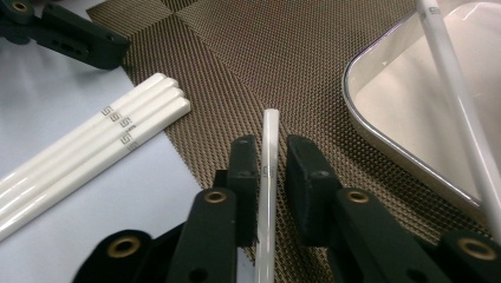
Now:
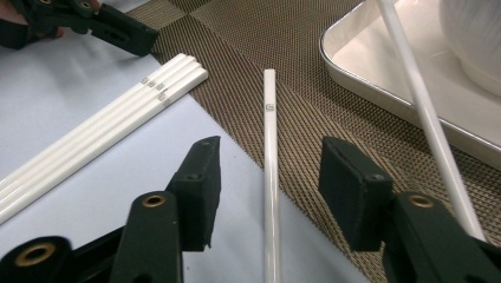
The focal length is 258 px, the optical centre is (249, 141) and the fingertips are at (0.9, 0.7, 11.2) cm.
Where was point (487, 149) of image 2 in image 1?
out of view
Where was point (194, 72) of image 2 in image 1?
[172, 103]
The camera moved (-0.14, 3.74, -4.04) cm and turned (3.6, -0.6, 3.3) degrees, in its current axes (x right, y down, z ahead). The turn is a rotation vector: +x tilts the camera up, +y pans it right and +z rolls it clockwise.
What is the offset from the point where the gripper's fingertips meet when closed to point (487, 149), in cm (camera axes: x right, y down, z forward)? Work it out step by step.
Same point in image 1: out of view, so can't triangulate
Estimated depth ≈ 10.8 cm
Right of the camera = (x − centre x) × depth ÷ focal length = (487 − 249) × 10.8 ÷ 258 = 10.0 cm
Down from the camera = (y − centre y) × depth ÷ focal length = (149 − 141) × 10.8 ÷ 258 = 0.3 cm
From the fingertips = (right, down, depth) − fingertips = (10.0, 0.3, 10.8) − (0.9, 0.7, 11.2) = (9.1, -0.4, -0.4) cm
Between the fingers? no
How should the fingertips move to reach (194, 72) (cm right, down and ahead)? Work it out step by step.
Same point in image 1: (172, 103)
Lens distortion: small
Without the rotation = (172, 103) rotated by (-3.6, 0.6, -3.3) degrees = (174, 124)
Disparity in y = 124 − 72 = 52 px
Pixels from centre = 124 − 141 = -17 px
Depth = (focal length × move down − pixels from centre × move ahead) ÷ disparity = (258 × 3.74 − (-17) × (-4.04)) ÷ 52 = (964.92 − 68.68) ÷ 52 = 896.24 ÷ 52 = 17.2 cm
Right of the camera = (x − centre x) × depth ÷ focal length = (194 − 249) × 17.2 ÷ 258 = -3.7 cm
Down from the camera = (y − centre y) × depth ÷ focal length = (72 − 141) × 17.2 ÷ 258 = -4.6 cm
From the fingertips = (right, down, depth) − fingertips = (-3.7, -4.6, 17.2) − (0.9, 0.7, 11.2) = (-4.6, -5.3, 6.0) cm
Between the fingers? no
